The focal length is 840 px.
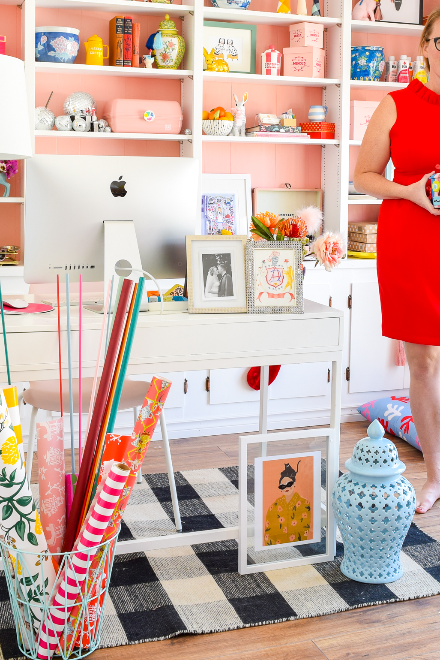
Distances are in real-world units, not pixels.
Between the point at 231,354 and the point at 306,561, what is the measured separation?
675 millimetres

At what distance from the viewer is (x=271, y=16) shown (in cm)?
377

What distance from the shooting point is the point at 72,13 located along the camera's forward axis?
12.3 ft

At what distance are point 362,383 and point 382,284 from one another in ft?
4.15

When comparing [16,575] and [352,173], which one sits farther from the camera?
[352,173]

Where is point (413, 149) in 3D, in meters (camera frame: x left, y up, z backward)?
(-0.64, 0.59, -2.70)

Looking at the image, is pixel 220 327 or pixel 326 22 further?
pixel 326 22

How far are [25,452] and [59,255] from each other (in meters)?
0.89

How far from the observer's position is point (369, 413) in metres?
3.91

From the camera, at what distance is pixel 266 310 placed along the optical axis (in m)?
2.38

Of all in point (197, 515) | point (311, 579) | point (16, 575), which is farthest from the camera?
point (197, 515)

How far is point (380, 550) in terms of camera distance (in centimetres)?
239

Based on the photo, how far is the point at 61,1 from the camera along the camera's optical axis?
3.57 m

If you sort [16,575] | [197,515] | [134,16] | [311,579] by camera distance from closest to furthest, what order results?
[16,575] → [311,579] → [197,515] → [134,16]

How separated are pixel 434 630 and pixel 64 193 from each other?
58.3 inches

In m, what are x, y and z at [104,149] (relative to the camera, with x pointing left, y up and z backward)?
(0.54, 0.85, -3.91)

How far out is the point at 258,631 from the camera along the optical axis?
7.23 feet

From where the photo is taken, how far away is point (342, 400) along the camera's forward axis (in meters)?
4.07

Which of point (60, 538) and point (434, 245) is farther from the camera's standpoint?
point (434, 245)

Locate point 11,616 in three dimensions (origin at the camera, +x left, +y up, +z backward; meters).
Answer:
(0.53, -0.72, -2.24)

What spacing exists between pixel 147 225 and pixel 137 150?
1.71m

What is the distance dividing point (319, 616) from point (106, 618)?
0.55 m

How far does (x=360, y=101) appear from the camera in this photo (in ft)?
13.4
